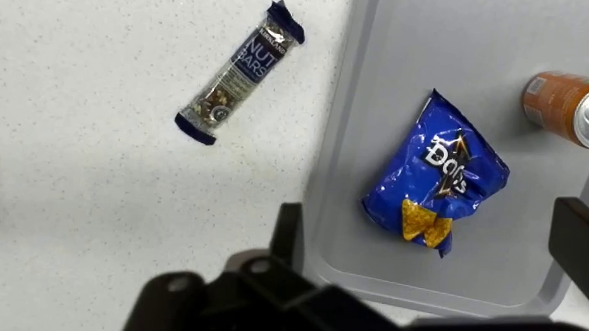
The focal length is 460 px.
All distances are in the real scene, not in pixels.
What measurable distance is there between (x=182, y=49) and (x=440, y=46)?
25.3 centimetres

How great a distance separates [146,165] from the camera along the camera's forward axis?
0.505 meters

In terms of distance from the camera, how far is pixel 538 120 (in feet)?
1.379

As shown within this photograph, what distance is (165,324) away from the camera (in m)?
0.095

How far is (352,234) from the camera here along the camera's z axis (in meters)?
0.507

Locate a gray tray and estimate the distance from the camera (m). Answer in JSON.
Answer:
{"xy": [501, 2], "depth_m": 0.425}

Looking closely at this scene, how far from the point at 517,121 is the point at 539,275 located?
184mm

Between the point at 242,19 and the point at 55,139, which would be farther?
the point at 55,139

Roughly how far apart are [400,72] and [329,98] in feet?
0.248

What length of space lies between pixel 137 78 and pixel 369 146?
243 mm

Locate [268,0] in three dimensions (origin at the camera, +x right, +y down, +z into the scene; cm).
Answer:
(-2.4, -15.8, 44.7)

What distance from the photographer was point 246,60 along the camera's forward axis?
44.6 cm

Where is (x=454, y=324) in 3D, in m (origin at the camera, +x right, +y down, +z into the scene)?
(0.032, 0.032, 0.089)

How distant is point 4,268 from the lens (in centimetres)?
55.2

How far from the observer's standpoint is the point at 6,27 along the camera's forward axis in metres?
0.475

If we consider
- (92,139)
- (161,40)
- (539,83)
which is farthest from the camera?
(92,139)

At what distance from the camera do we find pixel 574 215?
0.137 meters

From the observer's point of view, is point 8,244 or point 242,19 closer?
point 242,19
